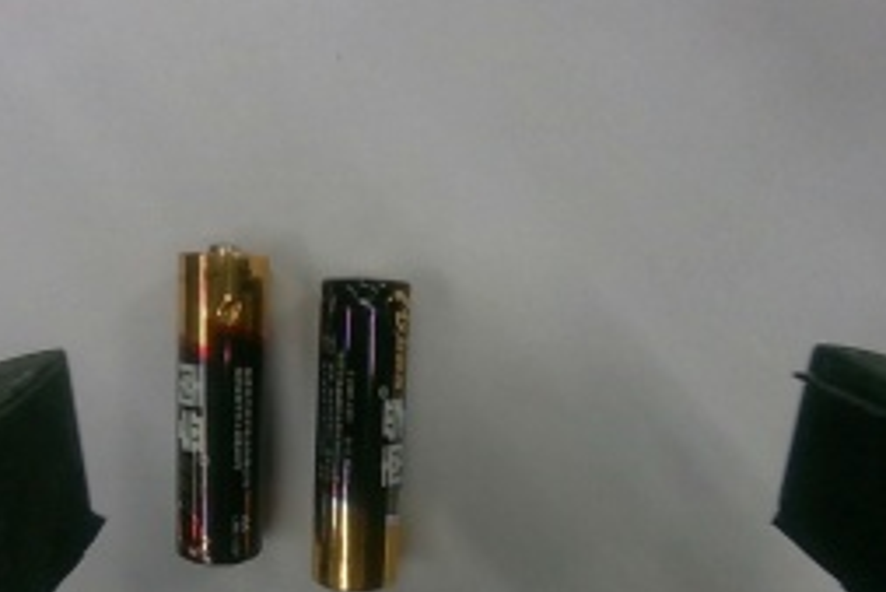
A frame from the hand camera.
Verify: width of the battery at (365, 303) > 1.3 inches?
[1] Yes
[2] No
2
Tell me how far into the scene the battery at (365, 303) sits, measured from the camera.
[1] 3 inches
[2] 14 inches
[3] 8 inches
[4] 5 inches
4
If you measured the battery at (365, 303) with a tape, what would you get along its longest side?
[1] 2 inches
[2] 3 inches
[3] 7 inches
[4] 5 inches
1
